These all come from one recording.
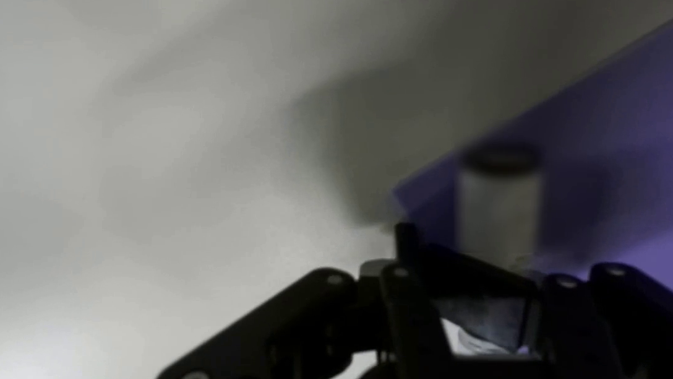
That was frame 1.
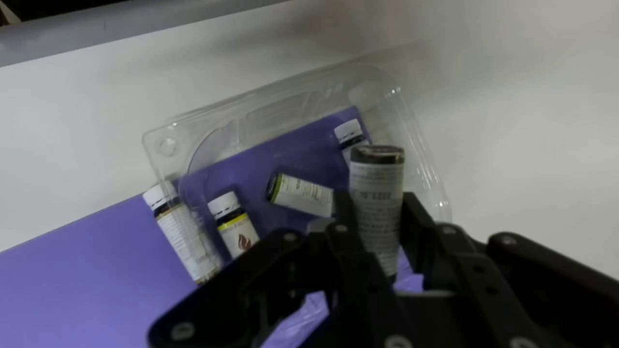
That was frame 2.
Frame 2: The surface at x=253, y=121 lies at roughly 295 mm from the camera.
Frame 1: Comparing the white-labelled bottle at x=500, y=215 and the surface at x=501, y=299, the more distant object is the white-labelled bottle at x=500, y=215.
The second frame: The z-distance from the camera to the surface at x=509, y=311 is 80 mm.
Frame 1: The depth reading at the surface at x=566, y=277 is 122 mm.
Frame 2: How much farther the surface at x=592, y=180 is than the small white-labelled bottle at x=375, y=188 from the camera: 237 mm.
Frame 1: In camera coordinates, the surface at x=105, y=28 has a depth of 159 mm.
